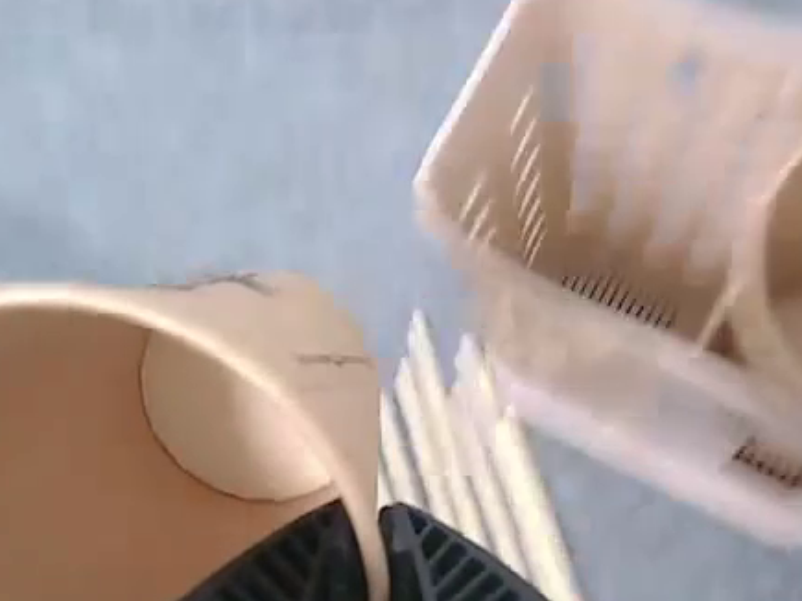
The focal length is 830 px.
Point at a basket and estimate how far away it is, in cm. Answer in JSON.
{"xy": [625, 176], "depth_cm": 26.5}
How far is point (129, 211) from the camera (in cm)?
38.8
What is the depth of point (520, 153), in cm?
24.9
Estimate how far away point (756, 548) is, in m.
0.317
